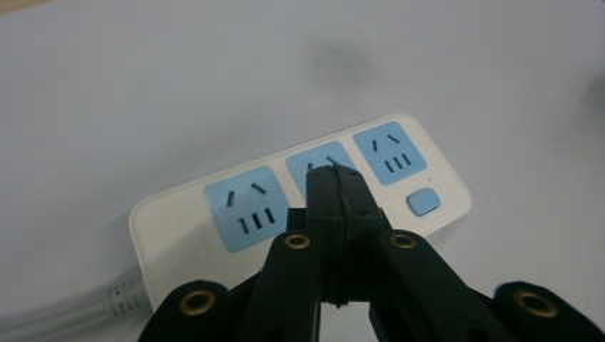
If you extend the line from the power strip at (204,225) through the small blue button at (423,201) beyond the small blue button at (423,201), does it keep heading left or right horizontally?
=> right
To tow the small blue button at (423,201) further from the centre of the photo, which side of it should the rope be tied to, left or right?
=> right
